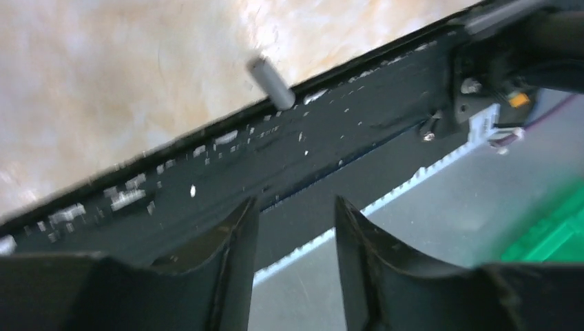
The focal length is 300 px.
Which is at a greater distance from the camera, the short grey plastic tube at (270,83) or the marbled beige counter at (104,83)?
the short grey plastic tube
